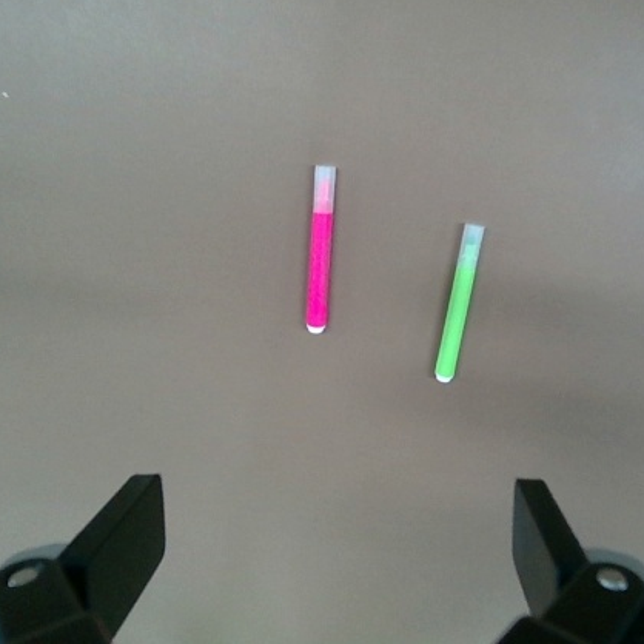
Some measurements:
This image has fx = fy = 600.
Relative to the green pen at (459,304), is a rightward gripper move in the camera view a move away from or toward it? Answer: toward
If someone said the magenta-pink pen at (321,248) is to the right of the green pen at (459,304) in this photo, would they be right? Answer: no
